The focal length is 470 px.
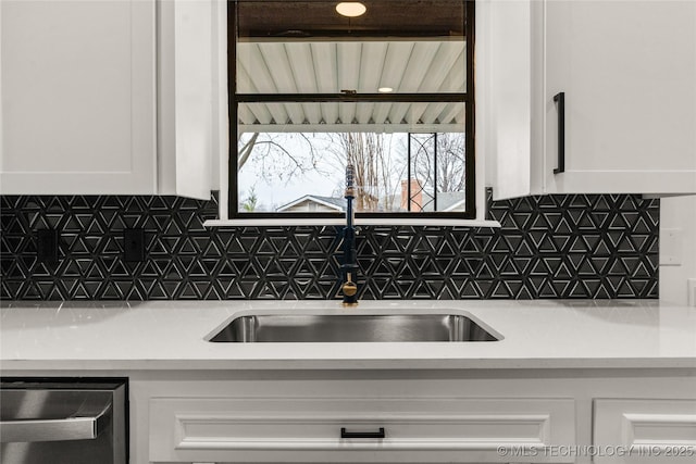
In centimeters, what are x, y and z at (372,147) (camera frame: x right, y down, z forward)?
(9, -31, 173)

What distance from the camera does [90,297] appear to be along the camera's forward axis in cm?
159

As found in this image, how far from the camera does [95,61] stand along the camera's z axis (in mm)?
1212

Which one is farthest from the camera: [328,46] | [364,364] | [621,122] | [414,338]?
[328,46]

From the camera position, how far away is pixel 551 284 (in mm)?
1598

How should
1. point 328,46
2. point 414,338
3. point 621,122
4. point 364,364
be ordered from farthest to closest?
point 328,46, point 414,338, point 621,122, point 364,364

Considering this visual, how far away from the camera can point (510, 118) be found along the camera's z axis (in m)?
1.41

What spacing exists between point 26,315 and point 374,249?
41.9 inches

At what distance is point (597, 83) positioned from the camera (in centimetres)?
120

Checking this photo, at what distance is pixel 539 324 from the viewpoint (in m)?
1.23

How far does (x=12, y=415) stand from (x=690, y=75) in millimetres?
1732

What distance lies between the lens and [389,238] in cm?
161

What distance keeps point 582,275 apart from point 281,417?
1.15 metres

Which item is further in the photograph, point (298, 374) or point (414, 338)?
point (414, 338)

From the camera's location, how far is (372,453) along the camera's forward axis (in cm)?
96

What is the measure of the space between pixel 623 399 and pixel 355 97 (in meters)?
1.24

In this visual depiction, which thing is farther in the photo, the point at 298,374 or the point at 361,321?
the point at 361,321

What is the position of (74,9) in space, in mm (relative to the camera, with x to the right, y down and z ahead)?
(-701, -571, 1211)

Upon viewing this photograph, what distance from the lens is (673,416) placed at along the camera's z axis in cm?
96

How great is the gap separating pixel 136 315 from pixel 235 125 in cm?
74

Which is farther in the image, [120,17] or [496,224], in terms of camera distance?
[496,224]

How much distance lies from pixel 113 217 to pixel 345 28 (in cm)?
106

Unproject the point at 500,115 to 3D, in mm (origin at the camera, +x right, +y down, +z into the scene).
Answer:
(493, -376, 1525)
